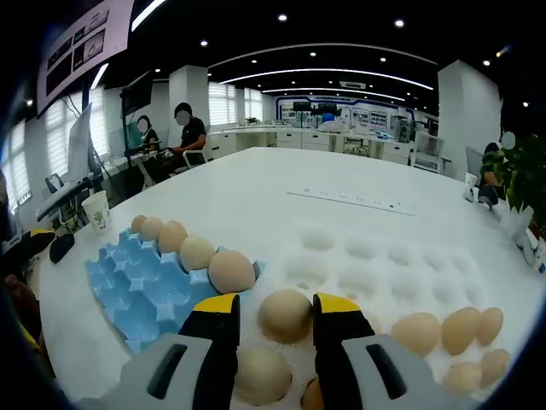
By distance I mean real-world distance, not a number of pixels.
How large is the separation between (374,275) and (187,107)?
2.37 m

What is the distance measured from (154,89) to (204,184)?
539.3 centimetres

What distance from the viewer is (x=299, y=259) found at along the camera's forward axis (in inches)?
6.89

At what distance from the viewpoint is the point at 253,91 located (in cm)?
557.4

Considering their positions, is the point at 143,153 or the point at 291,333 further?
the point at 143,153

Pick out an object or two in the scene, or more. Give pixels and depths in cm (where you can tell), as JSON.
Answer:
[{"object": "brown egg", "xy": [285, 316], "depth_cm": 10.3}, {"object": "plant", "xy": [519, 171]}, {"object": "blue egg tray", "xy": [149, 286], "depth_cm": 13.0}, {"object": "white tray", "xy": [375, 256], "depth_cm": 17.2}]

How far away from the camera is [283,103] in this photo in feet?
19.16

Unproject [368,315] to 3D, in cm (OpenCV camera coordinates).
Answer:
(7.3, 8.2, 11.2)

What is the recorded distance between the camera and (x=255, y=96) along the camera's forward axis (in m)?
5.66

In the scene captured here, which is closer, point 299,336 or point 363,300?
point 299,336

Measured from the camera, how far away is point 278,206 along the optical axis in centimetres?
35.0

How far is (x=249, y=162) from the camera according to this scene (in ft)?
2.25

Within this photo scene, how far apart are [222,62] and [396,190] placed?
4934mm

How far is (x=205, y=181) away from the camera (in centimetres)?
50.6

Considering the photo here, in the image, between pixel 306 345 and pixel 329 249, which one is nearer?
pixel 306 345

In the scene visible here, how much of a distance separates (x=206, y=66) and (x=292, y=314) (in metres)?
5.17

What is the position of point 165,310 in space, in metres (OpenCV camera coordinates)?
(-0.089, 0.079, 0.108)

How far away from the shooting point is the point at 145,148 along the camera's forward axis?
1.28 meters
